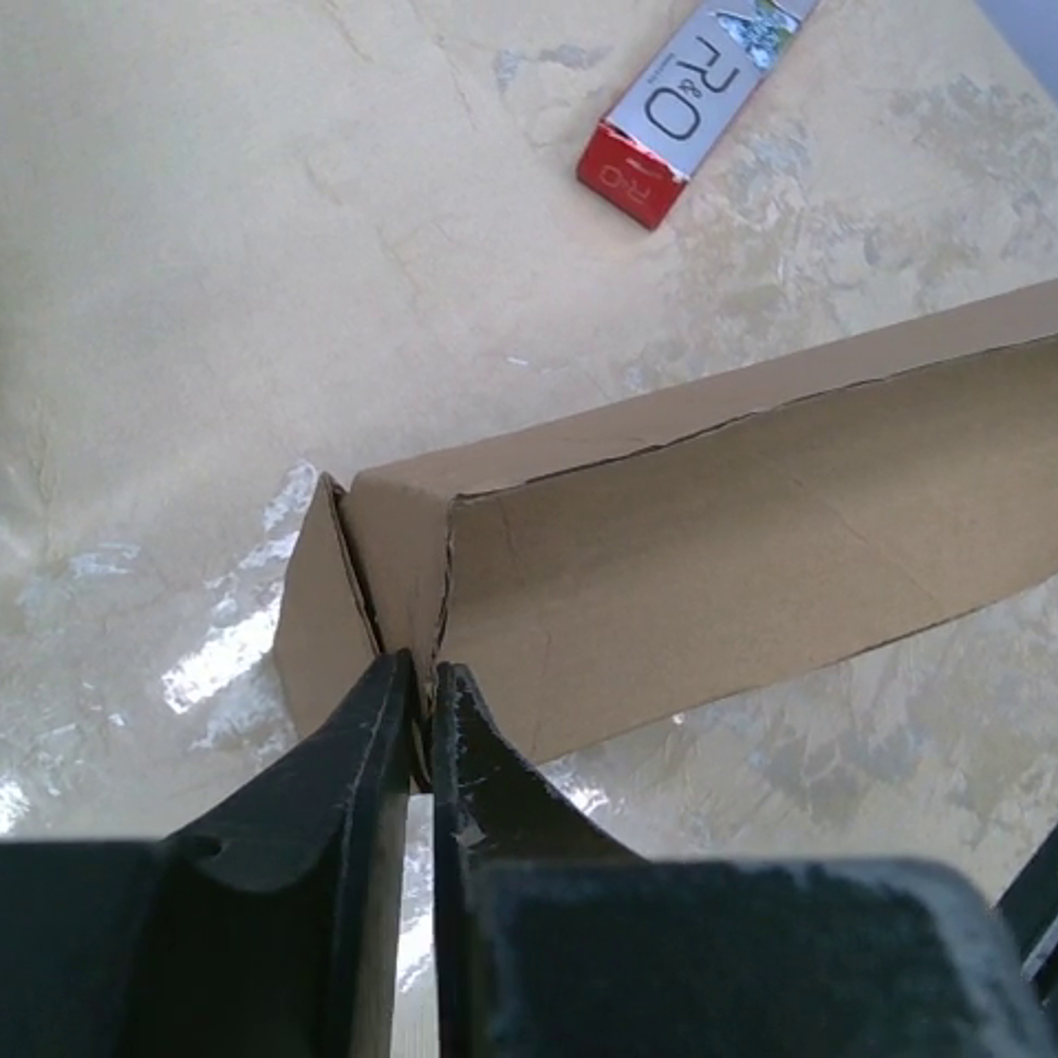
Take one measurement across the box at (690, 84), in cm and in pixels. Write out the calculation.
Physical span ≈ 4.5 cm
Edges: (655, 59), (733, 116)
Span in pixels = √((733 - 655)² + (116 - 59)²) = 97 px
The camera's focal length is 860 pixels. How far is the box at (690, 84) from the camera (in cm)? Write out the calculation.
Depth = focal length · physical span / span in pixels = 860 · 4.5 / 97 = 39.9 cm
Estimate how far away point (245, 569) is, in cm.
33.0
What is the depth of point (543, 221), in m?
0.407
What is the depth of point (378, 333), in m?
0.369
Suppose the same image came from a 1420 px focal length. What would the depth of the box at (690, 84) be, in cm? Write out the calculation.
Depth = focal length · physical span / span in pixels = 1420 · 4.5 / 97 = 65.9 cm
